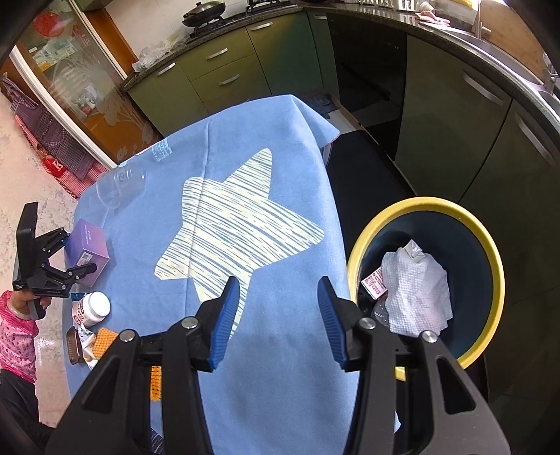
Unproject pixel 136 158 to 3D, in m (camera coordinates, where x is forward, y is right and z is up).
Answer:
(0.351, -0.288, 0.146)

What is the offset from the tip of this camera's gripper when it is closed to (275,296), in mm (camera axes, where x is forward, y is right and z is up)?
(64, -3, -26)

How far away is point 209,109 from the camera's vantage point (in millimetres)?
1288

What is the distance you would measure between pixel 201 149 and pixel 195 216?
123 mm

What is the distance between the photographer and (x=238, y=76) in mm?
1129

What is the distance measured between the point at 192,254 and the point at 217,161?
0.140 m

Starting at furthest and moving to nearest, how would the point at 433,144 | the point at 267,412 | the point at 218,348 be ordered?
the point at 433,144
the point at 267,412
the point at 218,348

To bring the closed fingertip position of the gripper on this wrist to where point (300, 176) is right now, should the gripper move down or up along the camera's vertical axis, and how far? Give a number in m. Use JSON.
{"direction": "up", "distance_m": 0.097}

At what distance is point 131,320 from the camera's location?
22.5cm

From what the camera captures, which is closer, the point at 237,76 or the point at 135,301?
the point at 135,301

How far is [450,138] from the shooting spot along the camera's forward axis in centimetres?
46.1

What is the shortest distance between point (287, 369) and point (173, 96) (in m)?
1.550

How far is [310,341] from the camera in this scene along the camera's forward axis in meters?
0.167

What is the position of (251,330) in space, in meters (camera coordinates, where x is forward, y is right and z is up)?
(0.185, -0.025, -0.094)

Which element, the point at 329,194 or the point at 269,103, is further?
the point at 269,103

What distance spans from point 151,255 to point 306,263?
21.0 cm

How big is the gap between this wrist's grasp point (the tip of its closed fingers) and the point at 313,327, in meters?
0.070

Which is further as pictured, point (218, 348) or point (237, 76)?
point (237, 76)

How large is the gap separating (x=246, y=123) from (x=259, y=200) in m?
0.141

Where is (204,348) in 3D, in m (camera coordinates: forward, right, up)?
(0.065, -0.026, -0.042)

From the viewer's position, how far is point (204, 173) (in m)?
0.295

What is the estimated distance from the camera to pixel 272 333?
179 millimetres

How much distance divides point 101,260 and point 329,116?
1492 mm

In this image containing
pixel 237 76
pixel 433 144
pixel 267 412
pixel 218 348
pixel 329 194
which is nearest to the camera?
pixel 218 348

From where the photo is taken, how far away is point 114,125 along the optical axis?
2.775 ft

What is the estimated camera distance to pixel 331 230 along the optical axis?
0.207 meters

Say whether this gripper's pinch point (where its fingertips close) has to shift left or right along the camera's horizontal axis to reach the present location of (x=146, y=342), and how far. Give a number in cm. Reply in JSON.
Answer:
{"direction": "left", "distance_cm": 5.3}
